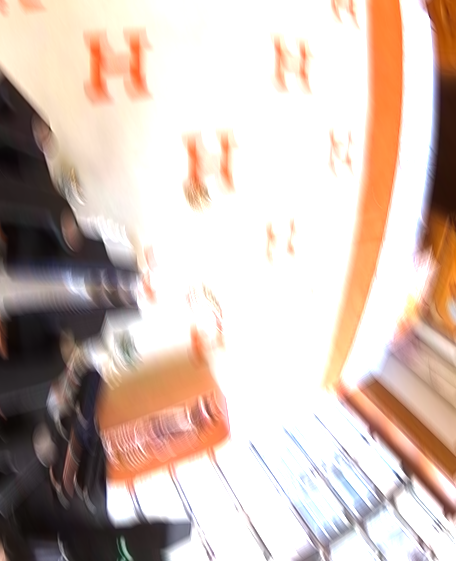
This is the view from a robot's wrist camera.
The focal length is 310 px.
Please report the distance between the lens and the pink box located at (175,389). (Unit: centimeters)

31.0

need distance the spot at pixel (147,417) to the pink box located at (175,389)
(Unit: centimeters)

4.4

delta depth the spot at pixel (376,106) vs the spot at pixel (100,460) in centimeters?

7.4

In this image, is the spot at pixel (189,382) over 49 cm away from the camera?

No

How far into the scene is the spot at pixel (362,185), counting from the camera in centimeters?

31.9

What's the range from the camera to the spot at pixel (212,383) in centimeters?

31.6

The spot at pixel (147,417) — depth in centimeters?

28.1

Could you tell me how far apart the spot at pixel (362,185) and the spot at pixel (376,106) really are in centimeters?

9.7

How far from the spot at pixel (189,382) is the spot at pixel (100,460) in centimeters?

13.5

